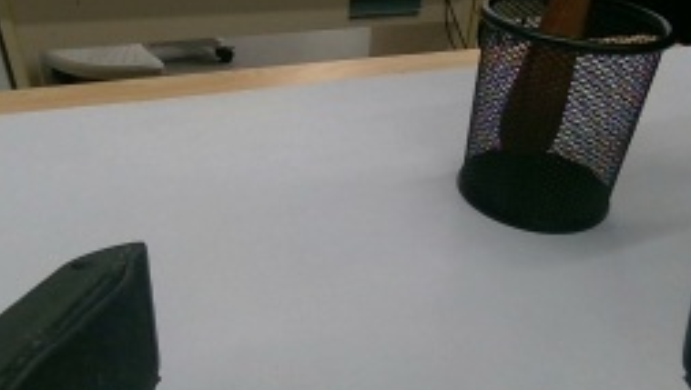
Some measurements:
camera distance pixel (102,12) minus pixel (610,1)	104.4 cm
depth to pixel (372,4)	159.0 cm
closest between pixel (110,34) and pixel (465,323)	pixel (465,323)
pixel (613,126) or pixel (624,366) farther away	pixel (613,126)
